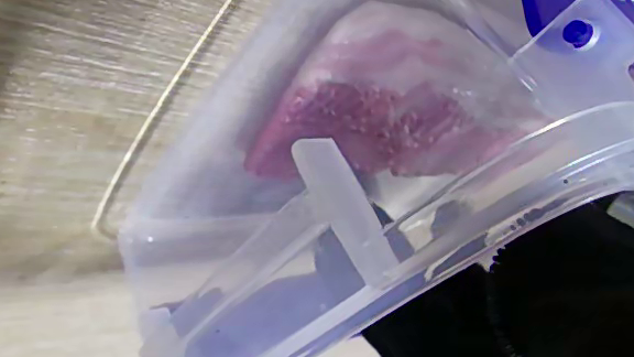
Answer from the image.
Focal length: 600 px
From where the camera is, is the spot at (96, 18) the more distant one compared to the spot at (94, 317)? Nope.
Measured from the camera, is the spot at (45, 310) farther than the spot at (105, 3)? Yep.
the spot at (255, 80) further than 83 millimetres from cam Yep.
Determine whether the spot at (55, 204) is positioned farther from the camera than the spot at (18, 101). Yep.
